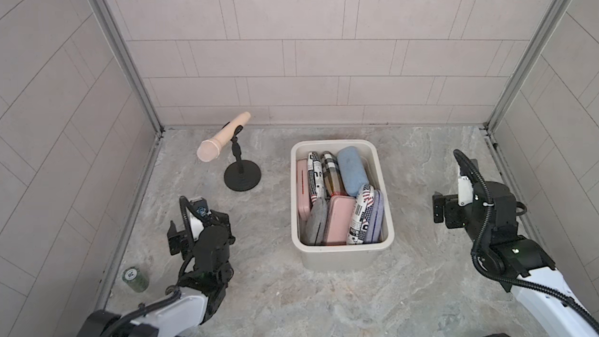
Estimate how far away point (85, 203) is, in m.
0.83
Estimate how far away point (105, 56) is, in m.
0.97
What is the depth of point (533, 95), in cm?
105.1
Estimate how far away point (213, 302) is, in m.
0.65
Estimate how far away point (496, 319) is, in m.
0.82
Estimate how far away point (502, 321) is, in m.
0.82
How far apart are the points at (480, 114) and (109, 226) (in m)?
1.24
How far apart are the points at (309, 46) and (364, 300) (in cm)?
70.9
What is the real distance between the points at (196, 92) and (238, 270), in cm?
58.9
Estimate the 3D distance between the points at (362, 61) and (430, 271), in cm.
62.5
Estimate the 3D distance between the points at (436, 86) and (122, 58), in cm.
96.3
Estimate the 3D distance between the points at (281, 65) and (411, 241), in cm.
63.7
